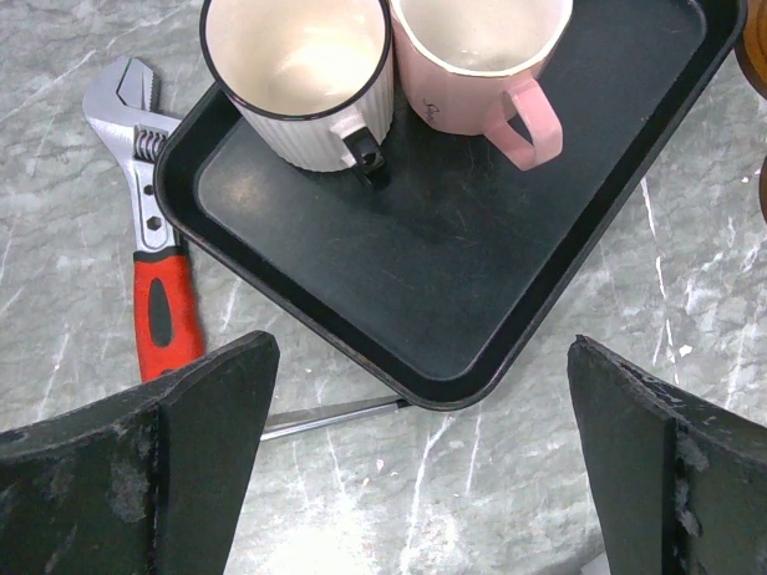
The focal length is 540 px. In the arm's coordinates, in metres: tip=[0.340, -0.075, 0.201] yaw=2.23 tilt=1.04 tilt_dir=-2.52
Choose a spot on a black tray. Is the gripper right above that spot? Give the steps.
Black tray: pixel (422, 269)
Going straight down, the gripper lands at: (412, 351)
Offset right in the image ≈ 0.005 m
Offset up in the image ≈ 0.052 m
Image right, in the arm's axes = (cos(yaw), sin(yaw)) = (cos(2.23), sin(2.23)) = (-0.612, 0.790)
Image up, in the arm's axes = (-sin(yaw), cos(yaw)) = (-0.790, -0.612)
Move = offset right × image right + offset up × image up = 0.005 × (-0.612, 0.790) + 0.052 × (-0.790, -0.612) = (-0.044, -0.028) m
Target = tip + move = (0.340, -0.075) + (-0.044, -0.028) = (0.296, -0.103) m
Length of the move = √((-0.044)² + (-0.028)²) = 0.052 m
Lined up (within 0.02 m)? 0.052 ≥ 0.02, so no
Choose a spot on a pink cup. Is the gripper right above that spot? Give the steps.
Pink cup: pixel (477, 26)
Going straight down, the gripper lands at: (412, 351)
Offset right in the image ≈ 0.028 m
Offset up in the image ≈ 0.163 m
Image right, in the arm's axes = (cos(yaw), sin(yaw)) = (cos(2.23), sin(2.23)) = (-0.612, 0.790)
Image up, in the arm's axes = (-sin(yaw), cos(yaw)) = (-0.790, -0.612)
Move = offset right × image right + offset up × image up = 0.028 × (-0.612, 0.790) + 0.163 × (-0.790, -0.612) = (-0.146, -0.078) m
Target = tip + move = (0.340, -0.075) + (-0.146, -0.078) = (0.194, -0.153) m
Length of the move = √((-0.146)² + (-0.078)²) = 0.166 m
Lined up (within 0.02 m)? 0.166 ≥ 0.02, so no
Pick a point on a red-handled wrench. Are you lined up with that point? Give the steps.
Red-handled wrench: pixel (133, 130)
Going straight down, the gripper lands at: (412, 351)
Offset right in the image ≈ -0.173 m
Offset up in the image ≈ 0.130 m
Image right, in the arm's axes = (cos(yaw), sin(yaw)) = (cos(2.23), sin(2.23)) = (-0.612, 0.790)
Image up, in the arm's axes = (-sin(yaw), cos(yaw)) = (-0.790, -0.612)
Move = offset right × image right + offset up × image up = -0.173 × (-0.612, 0.790) + 0.130 × (-0.790, -0.612) = (0.003, -0.216) m
Target = tip + move = (0.340, -0.075) + (0.003, -0.216) = (0.343, -0.291) m
Length of the move = √(0.003² + (-0.216)²) = 0.216 m
Lined up (within 0.02 m)? 0.216 ≥ 0.02, so no
